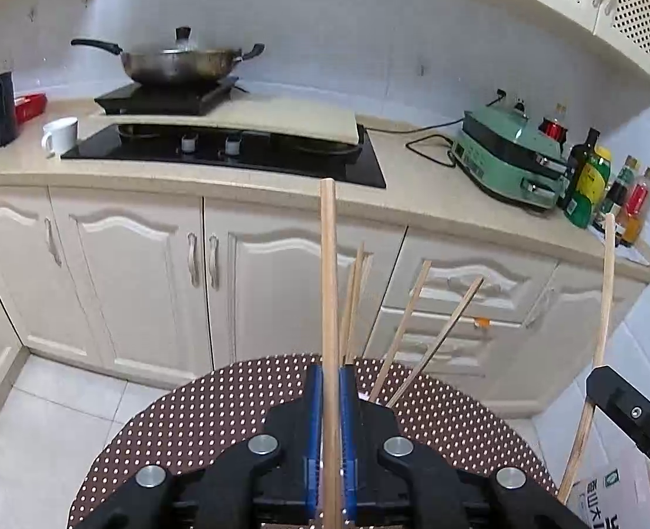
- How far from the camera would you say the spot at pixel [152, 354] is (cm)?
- about 94.0 centimetres
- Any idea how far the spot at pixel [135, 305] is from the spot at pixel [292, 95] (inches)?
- about 29.3 inches
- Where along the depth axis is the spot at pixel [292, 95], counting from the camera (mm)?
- about 1014 millimetres
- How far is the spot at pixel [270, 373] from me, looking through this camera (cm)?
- about 42.4 centimetres
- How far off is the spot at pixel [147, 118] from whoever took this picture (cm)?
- about 66.6 centimetres
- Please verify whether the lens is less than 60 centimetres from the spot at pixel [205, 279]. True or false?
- false
